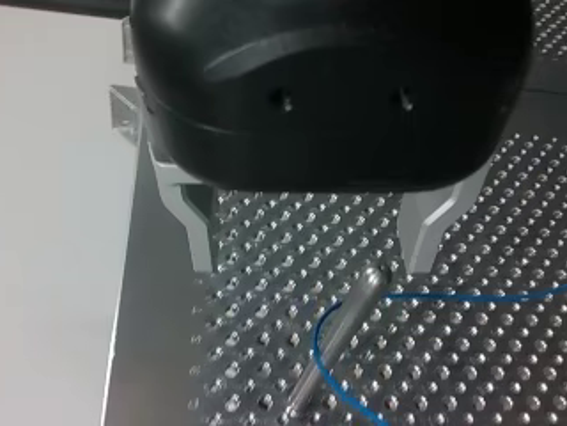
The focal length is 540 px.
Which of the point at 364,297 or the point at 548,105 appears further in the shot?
the point at 548,105

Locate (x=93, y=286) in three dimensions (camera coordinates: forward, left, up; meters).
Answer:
(0.362, 0.129, -0.050)

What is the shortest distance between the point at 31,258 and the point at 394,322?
255 mm

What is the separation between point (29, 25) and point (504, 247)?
0.480 meters

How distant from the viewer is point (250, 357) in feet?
1.113

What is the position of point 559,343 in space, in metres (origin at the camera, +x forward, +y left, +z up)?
(0.393, -0.200, -0.095)

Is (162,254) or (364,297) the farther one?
(162,254)

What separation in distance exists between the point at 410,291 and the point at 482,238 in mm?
88

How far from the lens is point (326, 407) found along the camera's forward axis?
33.3 cm

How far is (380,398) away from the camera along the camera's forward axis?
339 mm

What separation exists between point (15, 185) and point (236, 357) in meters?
0.217

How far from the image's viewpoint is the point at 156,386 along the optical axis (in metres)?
0.317

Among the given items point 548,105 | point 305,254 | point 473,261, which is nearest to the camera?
point 305,254

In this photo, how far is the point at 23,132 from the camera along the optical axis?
0.439 metres

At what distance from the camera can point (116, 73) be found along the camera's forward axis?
19.62 inches

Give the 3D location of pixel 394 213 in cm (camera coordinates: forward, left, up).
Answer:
(43.4, -8.9, -0.1)

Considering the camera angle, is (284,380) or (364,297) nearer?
(364,297)

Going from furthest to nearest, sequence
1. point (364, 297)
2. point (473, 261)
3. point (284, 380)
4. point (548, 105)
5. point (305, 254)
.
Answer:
point (548, 105), point (473, 261), point (305, 254), point (284, 380), point (364, 297)

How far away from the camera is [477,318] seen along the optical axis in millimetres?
391

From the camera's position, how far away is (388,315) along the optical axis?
37.6 centimetres

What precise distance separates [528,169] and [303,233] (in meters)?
0.234

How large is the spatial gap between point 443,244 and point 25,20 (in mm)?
446

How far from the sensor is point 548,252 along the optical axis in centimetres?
44.2
